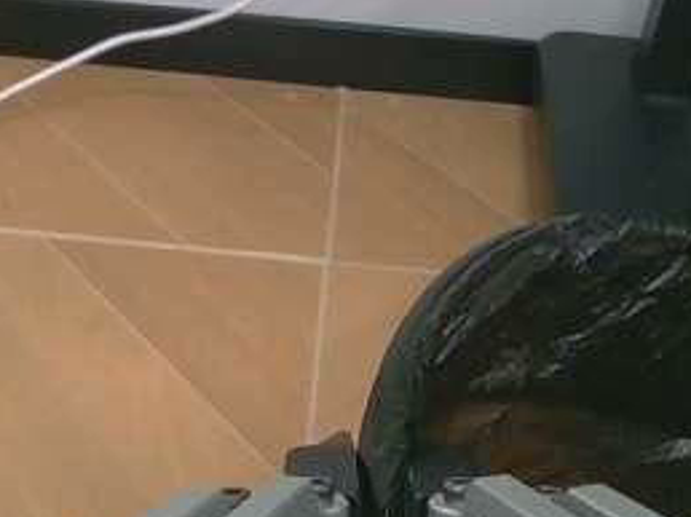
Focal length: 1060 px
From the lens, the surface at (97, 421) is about 62.9cm away.
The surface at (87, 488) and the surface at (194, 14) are 46.0cm apart.
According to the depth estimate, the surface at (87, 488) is 59.2cm from the camera.
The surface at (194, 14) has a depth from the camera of 90.3cm.
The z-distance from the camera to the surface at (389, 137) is 88.3cm.
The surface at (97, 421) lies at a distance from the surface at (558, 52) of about 45.4cm.
